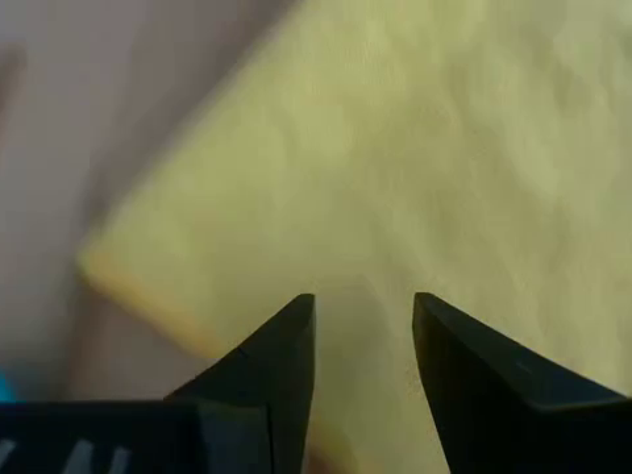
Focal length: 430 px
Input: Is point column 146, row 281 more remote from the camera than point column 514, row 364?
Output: Yes
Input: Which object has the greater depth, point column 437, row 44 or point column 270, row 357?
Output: Point column 437, row 44
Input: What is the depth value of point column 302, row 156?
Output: Approximately 0.138 m
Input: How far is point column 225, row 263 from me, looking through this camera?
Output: Approximately 0.132 m
